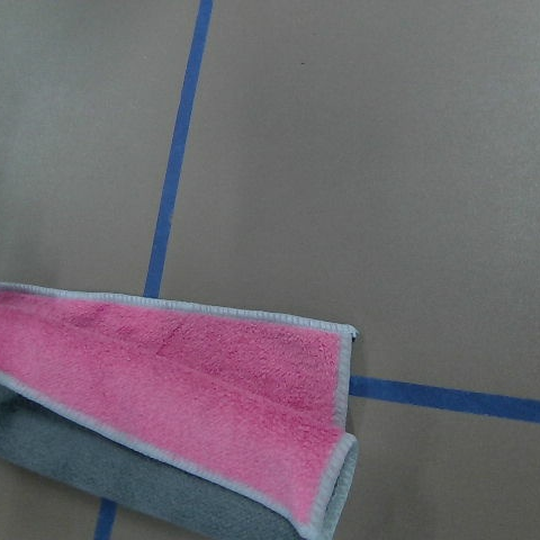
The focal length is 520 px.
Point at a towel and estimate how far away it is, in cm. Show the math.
Position in the image: (218, 399)
Endpoints: (131, 507), (156, 299)
Apparent span = sqrt((156 - 131)**2 + (507 - 299)**2) = 209 px
True span ~ 11.1 cm
Depth = focal length * true span / apparent span = 520 * 11.1 / 209 = 27.6 cm
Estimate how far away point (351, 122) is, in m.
0.298
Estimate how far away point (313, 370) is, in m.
0.264
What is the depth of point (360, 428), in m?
0.255
